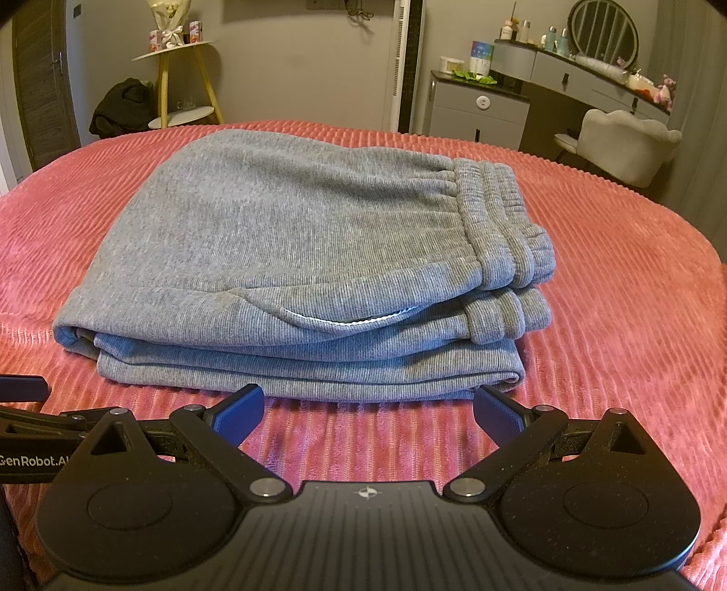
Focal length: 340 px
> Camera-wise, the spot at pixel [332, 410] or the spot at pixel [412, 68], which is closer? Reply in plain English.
That would be the spot at pixel [332, 410].
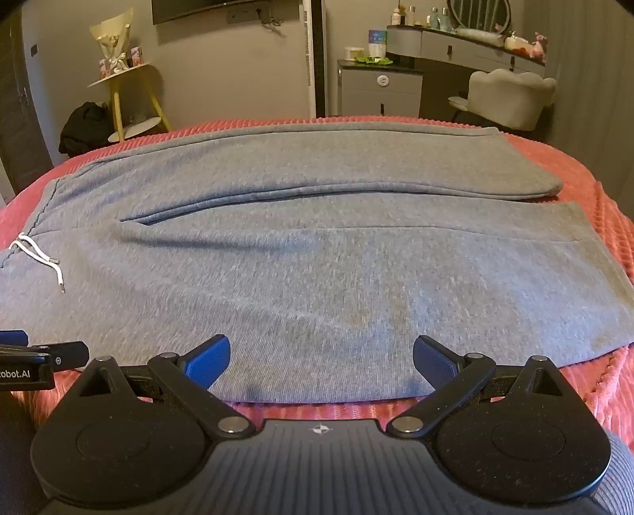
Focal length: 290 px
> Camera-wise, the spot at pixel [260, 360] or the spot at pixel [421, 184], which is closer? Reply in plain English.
That would be the spot at pixel [260, 360].
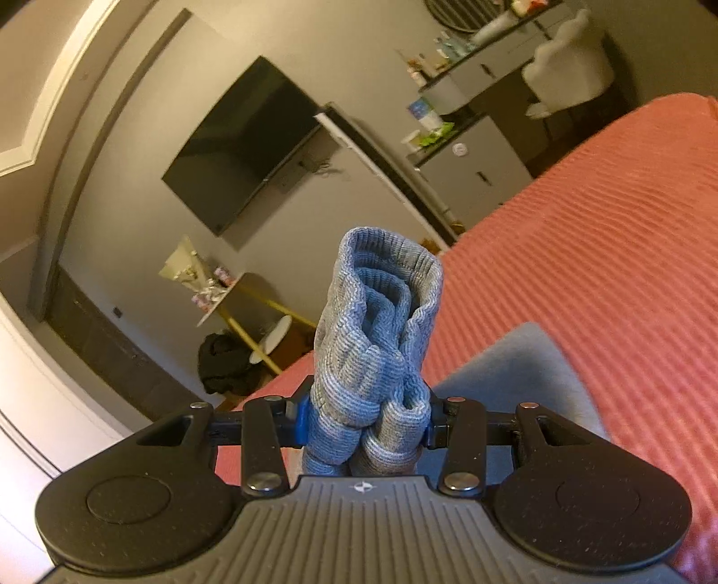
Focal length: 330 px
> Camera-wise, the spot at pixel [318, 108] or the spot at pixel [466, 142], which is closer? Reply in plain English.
That would be the spot at pixel [466, 142].
